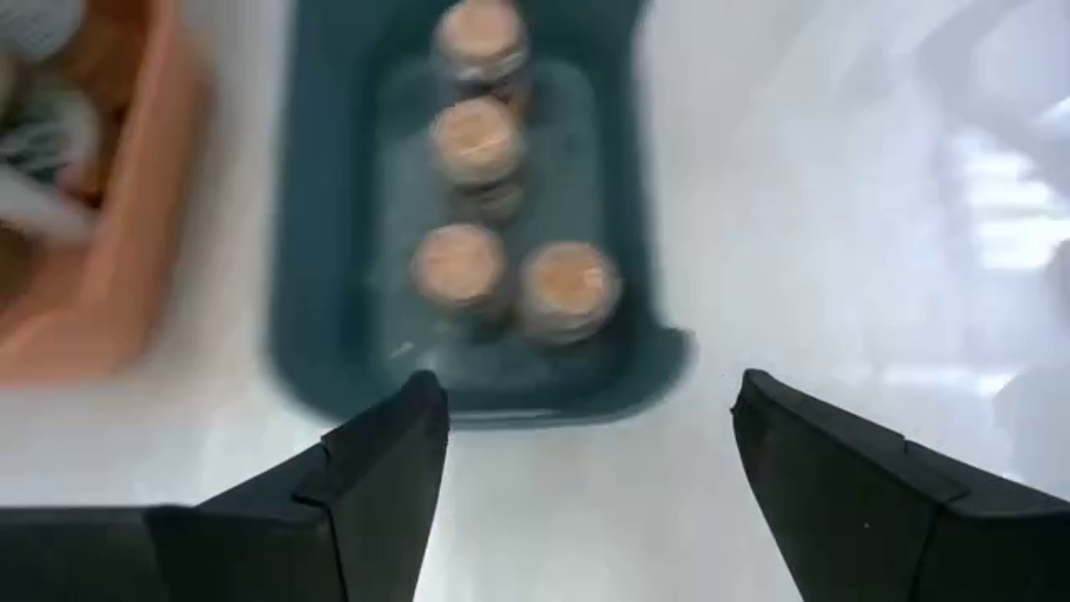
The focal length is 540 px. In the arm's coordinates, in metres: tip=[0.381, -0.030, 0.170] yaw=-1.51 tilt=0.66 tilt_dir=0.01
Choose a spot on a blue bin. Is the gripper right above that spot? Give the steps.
Blue bin: pixel (335, 218)
Going straight down, the gripper lands at: (551, 444)
Offset right in the image ≈ -0.088 m
Offset up in the image ≈ 0.082 m
Image right, in the arm's axes = (cos(yaw), sin(yaw)) = (cos(-1.51), sin(-1.51)) = (0.061, -0.998)
Image up, in the arm's axes = (-sin(yaw), cos(yaw)) = (0.998, 0.061)
Move = offset right * image right + offset up * image up = -0.088 * (0.061, -0.998) + 0.082 * (0.998, 0.061) = (0.076, 0.093) m
Target = tip + move = (0.381, -0.030) + (0.076, 0.093) = (0.457, 0.063) m
Length of the move = sqrt(0.076^2 + 0.093^2) = 0.120 m
Lined up (within 0.02 m)? 0.120 >= 0.02, so no
